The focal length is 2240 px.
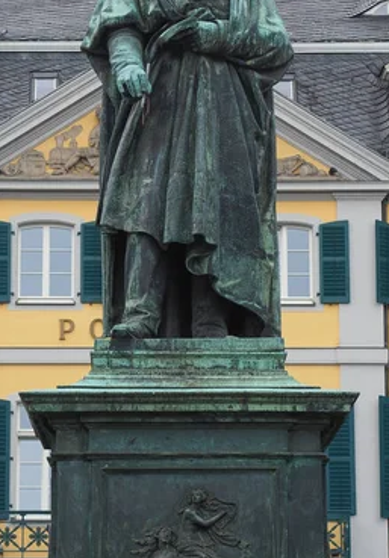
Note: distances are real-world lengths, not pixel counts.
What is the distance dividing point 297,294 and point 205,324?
1009 inches

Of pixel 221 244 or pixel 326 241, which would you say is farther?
pixel 326 241

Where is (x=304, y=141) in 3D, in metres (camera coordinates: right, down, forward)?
(1.71, -2.14, 34.84)

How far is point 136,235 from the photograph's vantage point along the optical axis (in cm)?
925

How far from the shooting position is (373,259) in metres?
34.6

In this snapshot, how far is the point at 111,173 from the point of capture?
9.35 m

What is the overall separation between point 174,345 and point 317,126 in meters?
25.8

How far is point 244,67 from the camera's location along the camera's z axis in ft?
31.2

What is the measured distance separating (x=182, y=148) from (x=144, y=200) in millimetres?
268

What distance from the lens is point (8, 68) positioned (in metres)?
37.0

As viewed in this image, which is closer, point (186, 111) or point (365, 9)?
point (186, 111)

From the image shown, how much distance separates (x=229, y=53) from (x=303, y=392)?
1650 millimetres

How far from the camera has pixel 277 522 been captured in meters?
8.53

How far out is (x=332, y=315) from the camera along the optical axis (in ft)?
114

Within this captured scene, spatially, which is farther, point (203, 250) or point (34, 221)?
point (34, 221)

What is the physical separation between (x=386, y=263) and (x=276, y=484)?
26.2m

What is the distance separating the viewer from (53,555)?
8.56 meters

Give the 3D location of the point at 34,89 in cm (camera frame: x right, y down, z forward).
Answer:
(-262, -309, 3666)

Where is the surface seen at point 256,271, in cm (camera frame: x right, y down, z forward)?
(26, -3, 925)

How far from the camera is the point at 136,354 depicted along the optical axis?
8.94m

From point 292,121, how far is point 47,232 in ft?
13.6
